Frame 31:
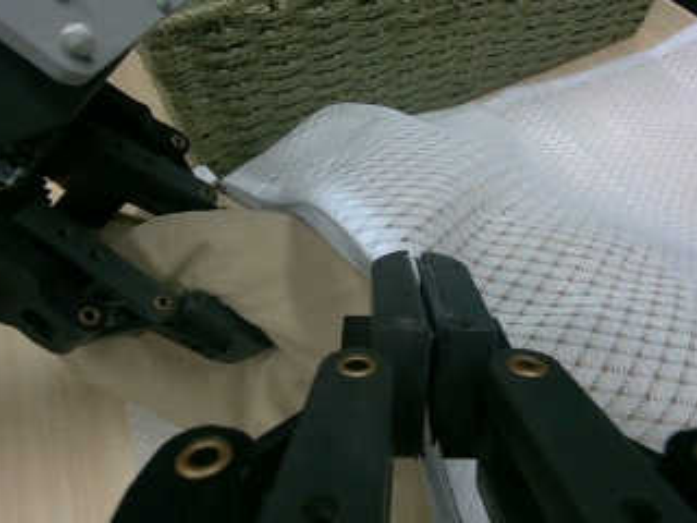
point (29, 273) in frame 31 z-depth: 5.1 inches
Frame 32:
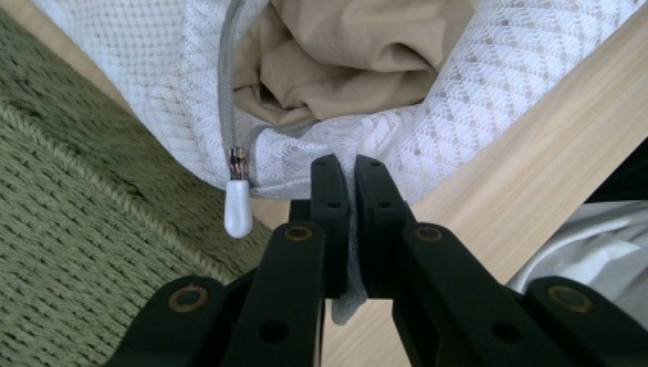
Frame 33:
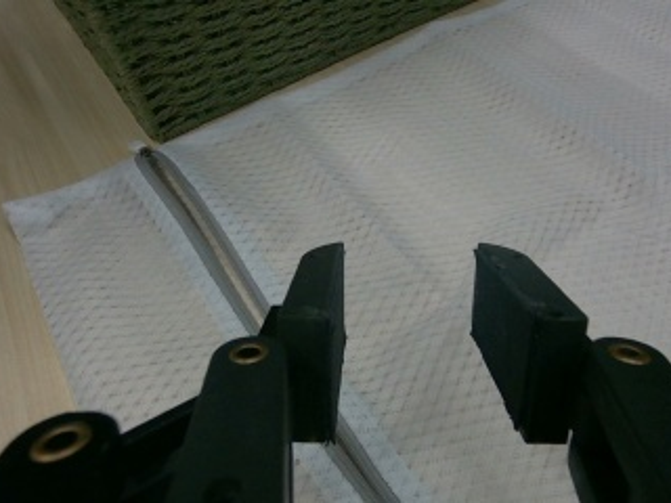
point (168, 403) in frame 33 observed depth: 7.9 inches
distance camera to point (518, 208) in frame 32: 10.3 inches
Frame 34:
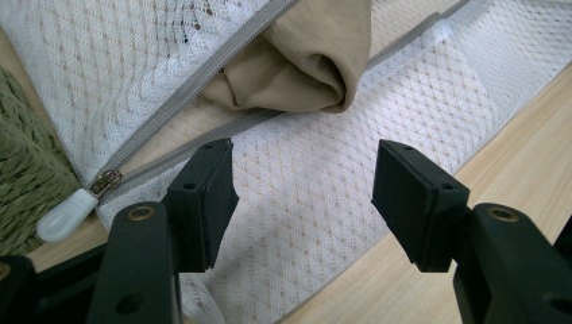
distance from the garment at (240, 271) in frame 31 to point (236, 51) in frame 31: 4.8 inches
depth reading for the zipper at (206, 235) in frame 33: 9.8 inches
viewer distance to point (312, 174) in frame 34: 5.6 inches
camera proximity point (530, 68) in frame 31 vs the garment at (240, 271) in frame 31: the garment at (240, 271) in frame 31
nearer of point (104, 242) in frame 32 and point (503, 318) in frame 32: point (503, 318) in frame 32
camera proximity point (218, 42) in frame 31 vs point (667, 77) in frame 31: point (218, 42) in frame 31
